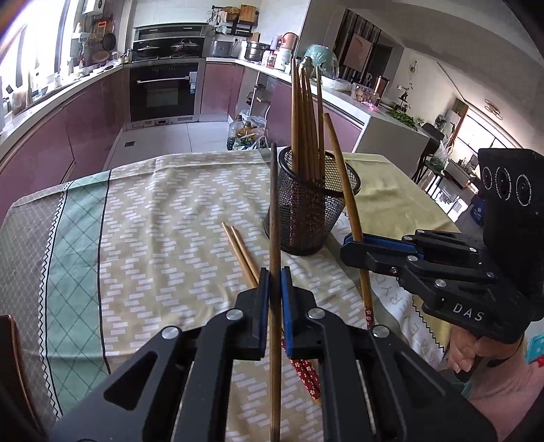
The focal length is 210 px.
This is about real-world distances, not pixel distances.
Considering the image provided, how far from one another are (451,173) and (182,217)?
5.033 metres

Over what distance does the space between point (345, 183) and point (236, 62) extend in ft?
7.358

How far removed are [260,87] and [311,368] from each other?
1807 millimetres

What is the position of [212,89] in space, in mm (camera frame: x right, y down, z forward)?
(-677, -1434, 1909)

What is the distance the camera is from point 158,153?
1.558 meters

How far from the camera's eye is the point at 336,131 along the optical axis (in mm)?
815

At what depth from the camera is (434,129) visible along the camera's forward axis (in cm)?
199.3

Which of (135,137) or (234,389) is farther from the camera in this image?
(135,137)

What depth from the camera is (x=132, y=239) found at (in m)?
0.198

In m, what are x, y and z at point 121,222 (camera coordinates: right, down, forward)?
(-0.188, 0.003, 0.208)

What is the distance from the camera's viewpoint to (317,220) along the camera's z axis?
205 mm

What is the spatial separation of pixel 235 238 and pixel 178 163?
16.8 centimetres

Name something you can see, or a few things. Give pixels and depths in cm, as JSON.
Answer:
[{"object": "patterned tablecloth", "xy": [153, 238], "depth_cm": 20.6}]

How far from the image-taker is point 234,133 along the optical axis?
162.1 centimetres

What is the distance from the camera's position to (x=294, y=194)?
0.635 feet

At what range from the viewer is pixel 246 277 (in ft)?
0.677

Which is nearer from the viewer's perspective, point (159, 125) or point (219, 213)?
point (219, 213)

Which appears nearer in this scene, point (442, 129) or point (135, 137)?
point (135, 137)
